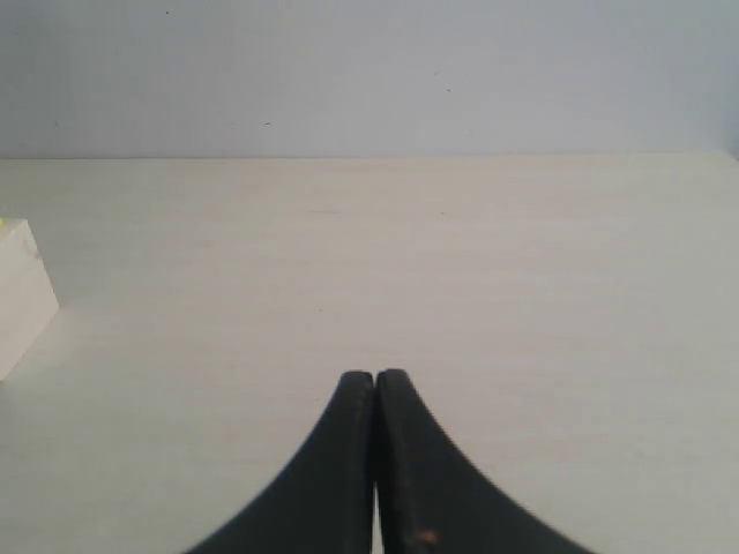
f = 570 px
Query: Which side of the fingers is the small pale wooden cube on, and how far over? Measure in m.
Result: That's 0.240 m to the left.
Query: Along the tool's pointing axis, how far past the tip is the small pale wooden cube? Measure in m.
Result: About 0.274 m along the axis.
